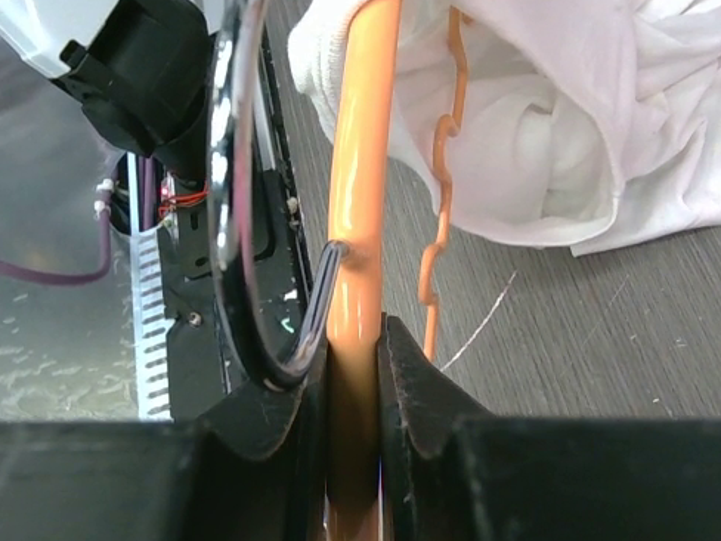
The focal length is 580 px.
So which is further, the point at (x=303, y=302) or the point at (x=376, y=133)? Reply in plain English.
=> Probably the point at (x=303, y=302).
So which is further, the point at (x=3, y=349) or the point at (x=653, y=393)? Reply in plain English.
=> Probably the point at (x=3, y=349).
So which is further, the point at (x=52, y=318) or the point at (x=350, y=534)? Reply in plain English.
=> Probably the point at (x=52, y=318).
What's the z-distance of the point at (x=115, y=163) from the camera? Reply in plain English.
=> I'd say 48.4 centimeters.
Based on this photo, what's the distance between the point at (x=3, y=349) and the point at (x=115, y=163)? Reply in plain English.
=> It comes to 17.1 centimeters.
